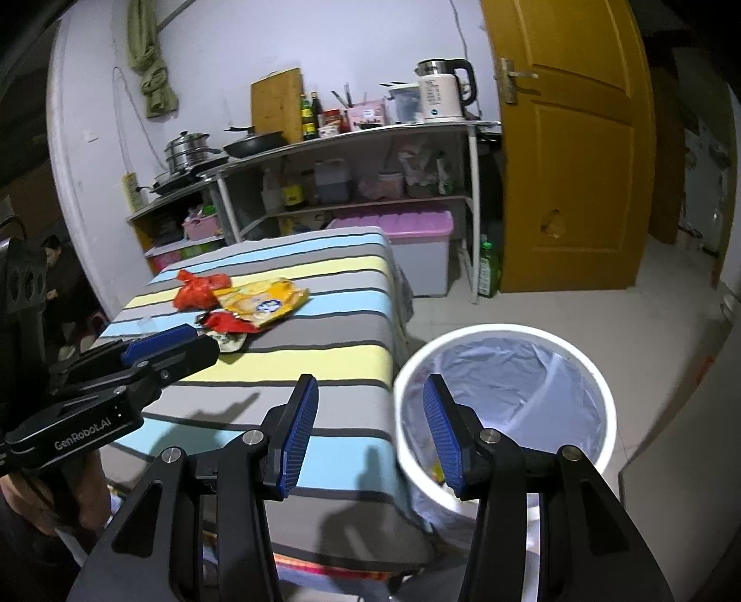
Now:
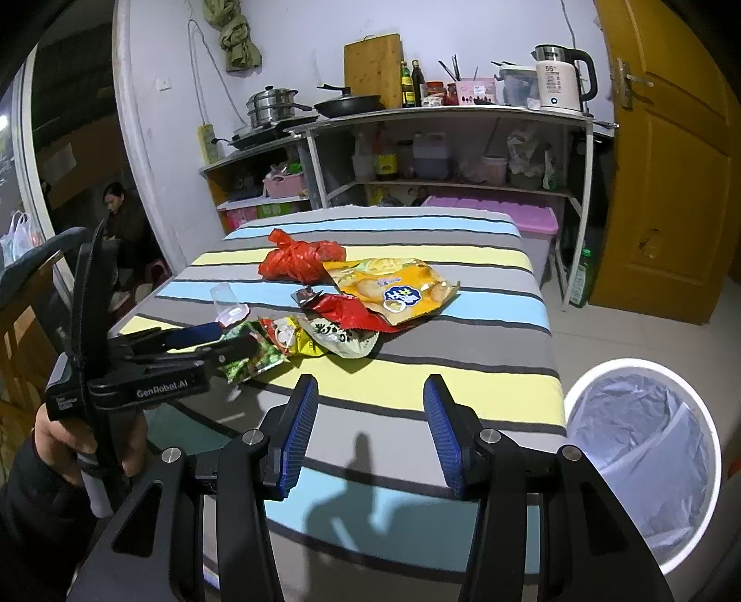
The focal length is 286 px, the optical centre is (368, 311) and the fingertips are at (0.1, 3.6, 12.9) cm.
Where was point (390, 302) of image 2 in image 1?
[259, 312]
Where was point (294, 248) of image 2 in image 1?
[194, 283]
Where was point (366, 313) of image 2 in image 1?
[237, 321]
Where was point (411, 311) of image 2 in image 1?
[272, 316]
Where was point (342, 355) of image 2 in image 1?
[222, 352]
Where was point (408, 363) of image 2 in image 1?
[266, 352]
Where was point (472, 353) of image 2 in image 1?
[313, 338]
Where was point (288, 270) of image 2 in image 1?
[193, 300]
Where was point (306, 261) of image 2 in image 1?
[203, 292]
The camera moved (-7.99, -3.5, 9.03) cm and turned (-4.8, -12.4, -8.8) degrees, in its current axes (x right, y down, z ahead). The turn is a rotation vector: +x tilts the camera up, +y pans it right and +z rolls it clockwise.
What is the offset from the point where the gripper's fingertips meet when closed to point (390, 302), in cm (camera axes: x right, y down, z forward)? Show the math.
In image 1: (259, 312)
Lens distortion: too large to triangulate
Estimated depth: about 27.3 cm
Right of the camera = (x - centre x) * depth / focal length = (390 - 368) * 27.3 / 286 = 2.1 cm
Down from the camera = (y - centre y) * depth / focal length = (302 - 311) * 27.3 / 286 = -0.9 cm
From the fingertips = (right, down, depth) - fingertips = (2.1, -0.9, 27.3) - (0.1, 3.6, 12.9) = (2.0, -4.5, 14.4) cm
Between the fingers? no
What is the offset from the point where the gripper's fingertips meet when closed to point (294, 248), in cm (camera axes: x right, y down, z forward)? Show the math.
In image 1: (194, 283)
Lens distortion: too large to triangulate
Estimated depth: about 33.2 cm
Right of the camera: about -9.0 cm
Down from the camera: about -7.6 cm
From the fingertips = (right, down, depth) - fingertips = (-9.0, -7.6, 33.2) - (0.1, 3.6, 12.9) = (-9.1, -11.2, 20.3) cm
Between the fingers? no
